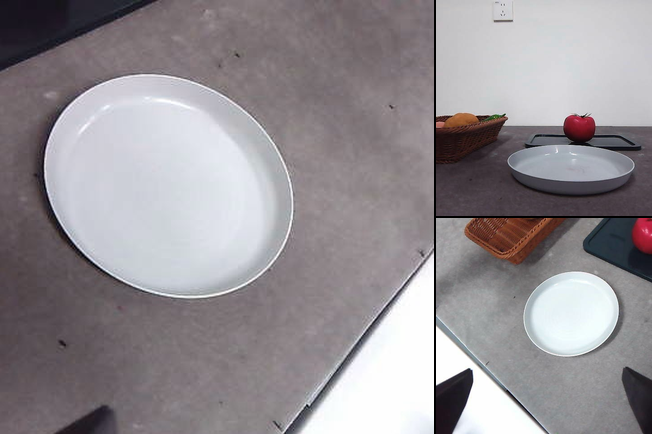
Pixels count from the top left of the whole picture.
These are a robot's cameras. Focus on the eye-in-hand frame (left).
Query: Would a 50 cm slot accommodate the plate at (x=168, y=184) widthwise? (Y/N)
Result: Y
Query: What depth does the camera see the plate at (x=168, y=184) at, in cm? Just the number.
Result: 42
